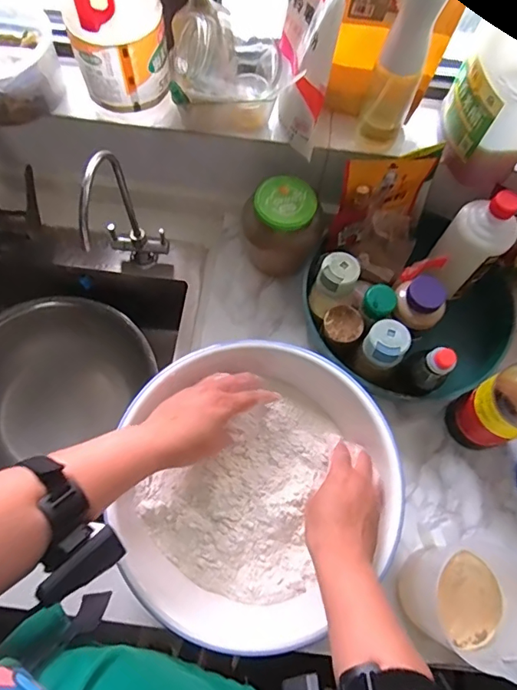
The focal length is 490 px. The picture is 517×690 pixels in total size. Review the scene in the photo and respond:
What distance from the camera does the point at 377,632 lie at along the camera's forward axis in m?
0.40

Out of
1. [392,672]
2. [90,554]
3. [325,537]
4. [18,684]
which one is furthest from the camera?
[325,537]

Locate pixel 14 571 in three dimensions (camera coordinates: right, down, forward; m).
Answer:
(-0.182, 0.168, 0.368)

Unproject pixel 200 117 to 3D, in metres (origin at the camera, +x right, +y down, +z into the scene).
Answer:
(-0.077, -0.302, 0.641)

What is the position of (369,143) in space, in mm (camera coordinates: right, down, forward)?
(149, -271, 651)

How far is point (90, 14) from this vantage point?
0.51m

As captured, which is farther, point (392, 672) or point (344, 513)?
point (344, 513)

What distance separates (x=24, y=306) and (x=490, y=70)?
728mm

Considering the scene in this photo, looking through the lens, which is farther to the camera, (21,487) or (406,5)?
(406,5)

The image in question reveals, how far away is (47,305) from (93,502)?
46.8 cm

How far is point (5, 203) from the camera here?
785 mm

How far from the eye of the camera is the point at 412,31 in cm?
49.8

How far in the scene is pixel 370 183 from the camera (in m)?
0.62

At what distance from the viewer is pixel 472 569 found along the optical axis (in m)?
0.57

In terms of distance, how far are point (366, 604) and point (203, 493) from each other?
0.23 meters

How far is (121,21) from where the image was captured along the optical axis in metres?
0.53

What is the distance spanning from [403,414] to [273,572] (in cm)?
27.7

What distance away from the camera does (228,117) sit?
0.64 metres

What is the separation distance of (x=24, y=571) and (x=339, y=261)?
1.509 ft

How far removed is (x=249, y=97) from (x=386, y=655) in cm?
60.6

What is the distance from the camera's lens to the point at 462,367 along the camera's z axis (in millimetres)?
720

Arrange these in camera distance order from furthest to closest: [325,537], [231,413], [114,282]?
[114,282] > [231,413] > [325,537]

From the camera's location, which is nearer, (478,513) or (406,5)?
(406,5)
